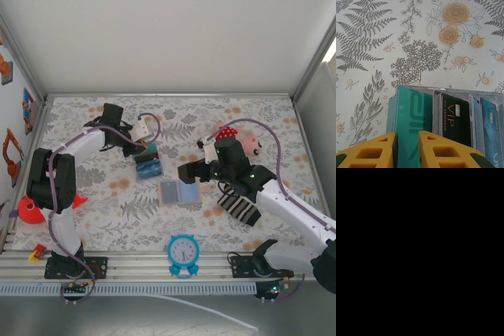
Question: From the fingertips, how far forward (along the gripper axis) is the teal card @ <410, 118>?
[A] 16mm [B] 27mm [C] 9mm [D] 48mm
Answer: B

Question: Exercise: find the lateral displacement from the fingertips to the teal card @ <410, 118>. Measure in millimetres.
Answer: Right: 2mm.

